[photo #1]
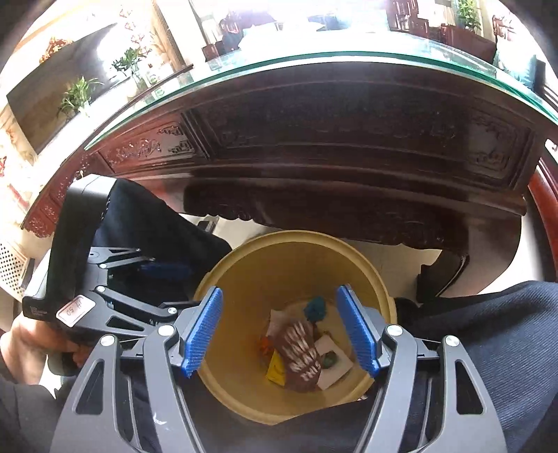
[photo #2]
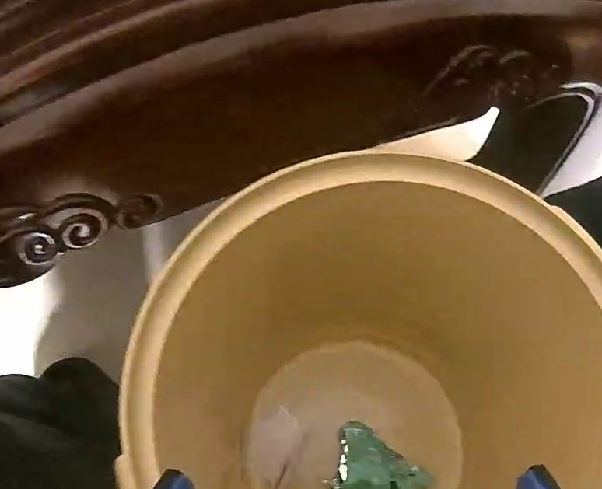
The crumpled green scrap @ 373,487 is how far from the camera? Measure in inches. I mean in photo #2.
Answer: 15.4 inches
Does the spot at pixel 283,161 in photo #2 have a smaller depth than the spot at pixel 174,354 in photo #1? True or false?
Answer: False
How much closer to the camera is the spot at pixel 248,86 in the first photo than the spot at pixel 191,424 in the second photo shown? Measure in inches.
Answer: 3.2 inches
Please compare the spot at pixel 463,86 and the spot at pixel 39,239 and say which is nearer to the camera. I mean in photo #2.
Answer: The spot at pixel 39,239
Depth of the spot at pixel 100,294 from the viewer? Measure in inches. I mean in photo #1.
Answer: 4.3 inches
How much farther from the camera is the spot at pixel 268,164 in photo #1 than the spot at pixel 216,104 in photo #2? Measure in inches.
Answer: 2.4 inches
